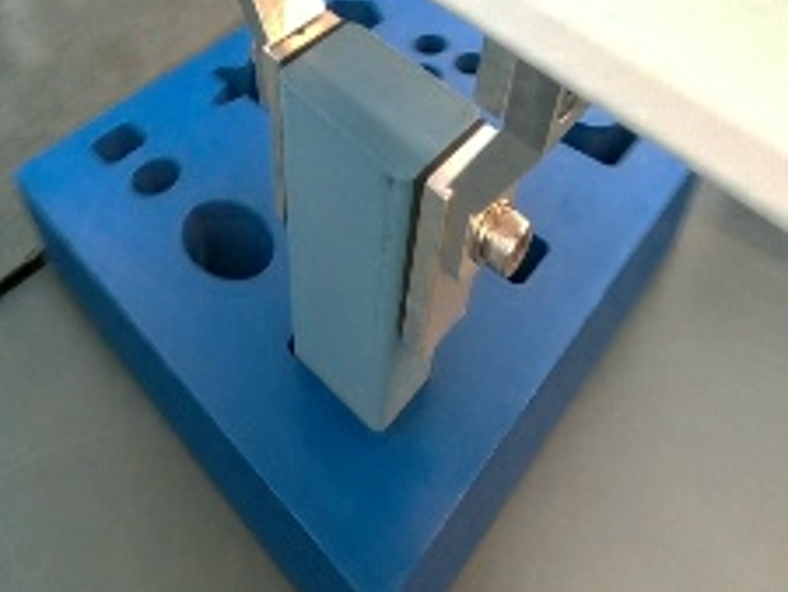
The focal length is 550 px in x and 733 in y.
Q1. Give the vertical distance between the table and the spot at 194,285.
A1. 0.049 meters.

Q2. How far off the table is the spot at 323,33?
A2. 0.124 meters.

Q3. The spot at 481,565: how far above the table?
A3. 0.000 meters.

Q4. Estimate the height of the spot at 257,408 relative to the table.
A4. 0.049 meters.

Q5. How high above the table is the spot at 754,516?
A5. 0.000 meters.

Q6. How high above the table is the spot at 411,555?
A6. 0.046 meters.

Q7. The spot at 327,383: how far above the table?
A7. 0.049 meters.

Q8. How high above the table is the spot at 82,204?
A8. 0.049 meters.

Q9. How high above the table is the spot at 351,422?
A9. 0.046 meters.

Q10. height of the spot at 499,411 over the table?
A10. 0.041 meters.

